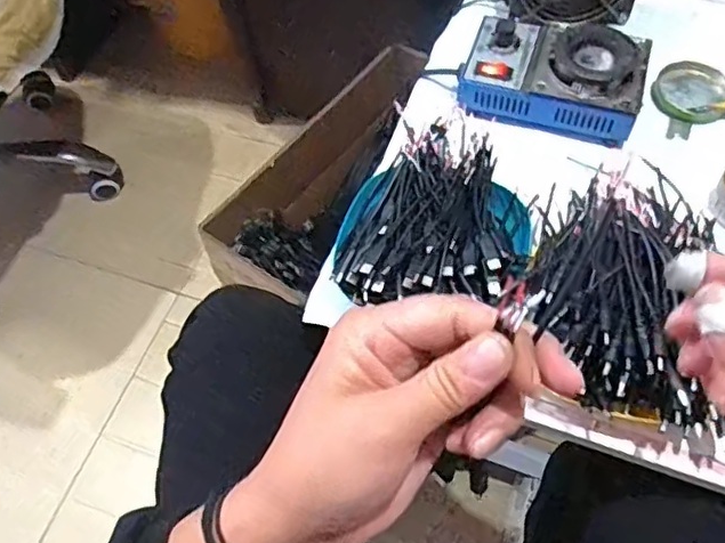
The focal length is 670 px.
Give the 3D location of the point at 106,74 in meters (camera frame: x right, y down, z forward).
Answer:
(-0.541, -0.417, 1.404)

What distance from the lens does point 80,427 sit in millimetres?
1007

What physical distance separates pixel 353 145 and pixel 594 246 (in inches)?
23.65

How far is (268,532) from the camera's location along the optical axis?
0.263 m

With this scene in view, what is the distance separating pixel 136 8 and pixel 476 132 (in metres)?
1.080

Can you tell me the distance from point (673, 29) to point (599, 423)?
1.346 ft

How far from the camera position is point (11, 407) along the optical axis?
1.040 metres

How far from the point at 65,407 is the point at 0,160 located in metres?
0.445

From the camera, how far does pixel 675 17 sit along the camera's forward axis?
645 millimetres

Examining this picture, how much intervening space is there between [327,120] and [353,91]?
60 millimetres

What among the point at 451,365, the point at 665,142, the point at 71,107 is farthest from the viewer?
the point at 71,107

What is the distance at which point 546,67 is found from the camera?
21.99 inches

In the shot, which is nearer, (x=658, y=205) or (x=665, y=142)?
(x=658, y=205)

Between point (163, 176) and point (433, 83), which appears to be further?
point (163, 176)

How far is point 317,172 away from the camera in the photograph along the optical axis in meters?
0.993

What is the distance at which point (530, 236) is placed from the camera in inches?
19.05

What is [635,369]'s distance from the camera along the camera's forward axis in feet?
1.351

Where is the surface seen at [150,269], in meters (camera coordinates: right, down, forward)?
(-0.379, -0.004, 1.197)

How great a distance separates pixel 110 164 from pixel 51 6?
1.027ft

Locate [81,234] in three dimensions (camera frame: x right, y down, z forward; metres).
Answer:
(-0.499, -0.066, 1.190)

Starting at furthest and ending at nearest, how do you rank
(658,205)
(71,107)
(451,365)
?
(71,107) → (658,205) → (451,365)

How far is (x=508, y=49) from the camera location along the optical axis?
0.580m

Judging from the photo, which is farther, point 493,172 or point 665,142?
point 665,142
